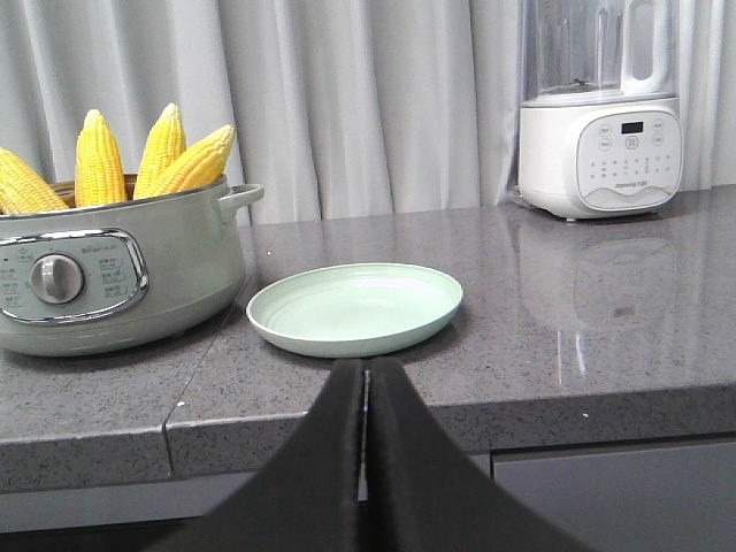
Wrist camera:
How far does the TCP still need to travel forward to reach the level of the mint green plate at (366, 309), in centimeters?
39.1 cm
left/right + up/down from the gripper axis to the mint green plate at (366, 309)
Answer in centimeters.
Right by 0.2 cm / down by 17.2 cm
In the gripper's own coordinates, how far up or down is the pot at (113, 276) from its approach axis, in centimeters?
Down by 10.8 cm
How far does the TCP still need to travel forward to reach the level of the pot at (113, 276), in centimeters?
32.5 cm
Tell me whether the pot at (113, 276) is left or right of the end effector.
Left
